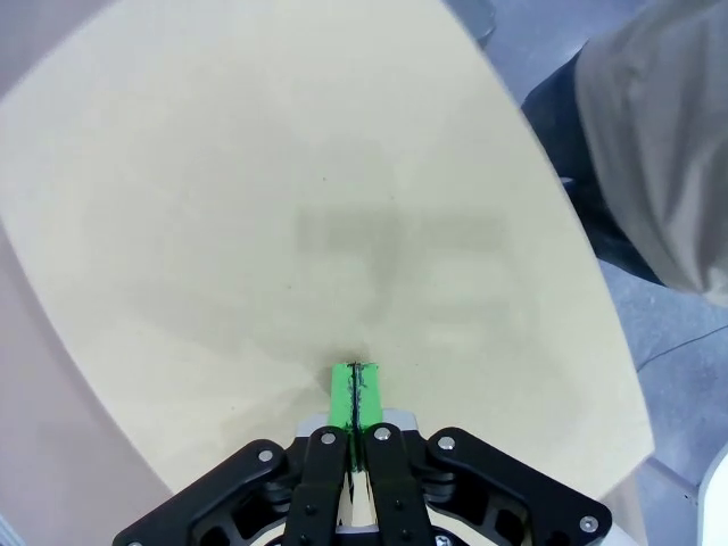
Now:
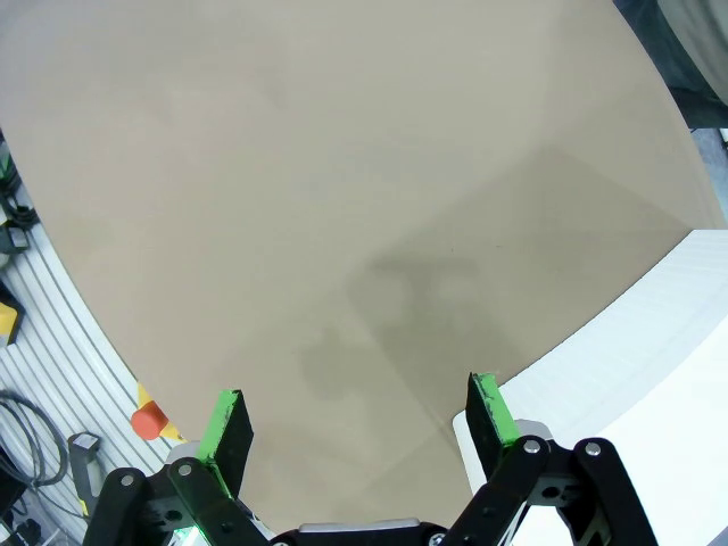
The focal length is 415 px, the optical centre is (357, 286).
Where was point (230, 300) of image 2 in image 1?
out of view
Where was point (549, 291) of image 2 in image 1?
out of view
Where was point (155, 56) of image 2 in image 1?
[10, 311]
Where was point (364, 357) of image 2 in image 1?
out of view
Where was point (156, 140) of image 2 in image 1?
[28, 401]
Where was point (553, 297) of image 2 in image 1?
out of view
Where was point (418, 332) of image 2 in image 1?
out of view
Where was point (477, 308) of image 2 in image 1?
out of view
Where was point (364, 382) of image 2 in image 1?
out of view
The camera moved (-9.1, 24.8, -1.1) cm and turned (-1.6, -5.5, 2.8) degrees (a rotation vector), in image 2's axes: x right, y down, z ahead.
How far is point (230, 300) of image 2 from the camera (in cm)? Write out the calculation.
Match in image 1: out of view, so can't triangulate
Depth: about 34.3 cm
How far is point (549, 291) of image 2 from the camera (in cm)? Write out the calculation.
Match in image 1: out of view, so can't triangulate
Depth: about 29.9 cm
